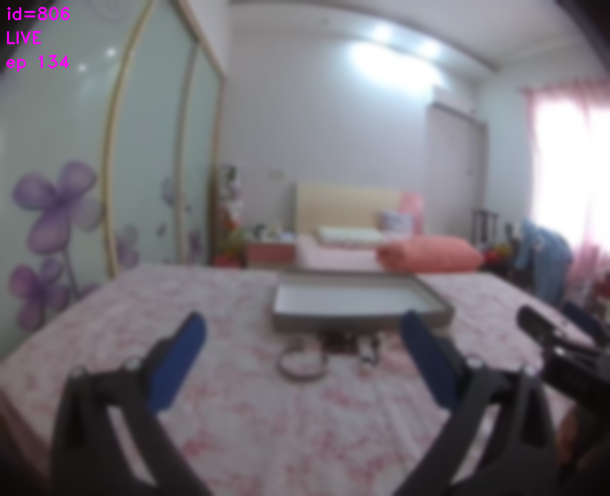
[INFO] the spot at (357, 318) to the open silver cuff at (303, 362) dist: 0.11 m
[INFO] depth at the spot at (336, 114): 2.24 m
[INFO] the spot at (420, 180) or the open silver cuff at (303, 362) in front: The open silver cuff at (303, 362)
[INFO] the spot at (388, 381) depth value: 0.24 m
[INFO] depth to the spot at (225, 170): 2.15 m
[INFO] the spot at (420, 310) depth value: 0.42 m
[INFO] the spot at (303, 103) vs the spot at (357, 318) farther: The spot at (303, 103)
